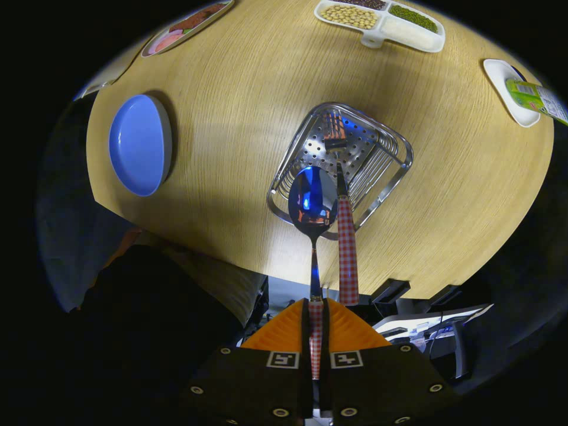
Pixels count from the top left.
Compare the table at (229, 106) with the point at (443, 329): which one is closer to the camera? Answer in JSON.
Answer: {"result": "table at (229, 106)"}
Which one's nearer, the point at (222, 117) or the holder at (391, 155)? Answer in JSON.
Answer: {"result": "holder at (391, 155)"}
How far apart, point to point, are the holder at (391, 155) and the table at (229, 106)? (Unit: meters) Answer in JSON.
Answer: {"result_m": 0.201}
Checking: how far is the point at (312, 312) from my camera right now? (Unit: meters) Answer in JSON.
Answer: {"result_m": 0.113}
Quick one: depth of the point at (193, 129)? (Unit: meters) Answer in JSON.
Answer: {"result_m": 0.227}
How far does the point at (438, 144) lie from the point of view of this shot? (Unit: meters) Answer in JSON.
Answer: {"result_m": 0.156}
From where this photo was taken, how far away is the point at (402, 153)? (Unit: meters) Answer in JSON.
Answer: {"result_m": 0.177}
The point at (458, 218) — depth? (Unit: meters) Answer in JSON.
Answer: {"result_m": 0.197}
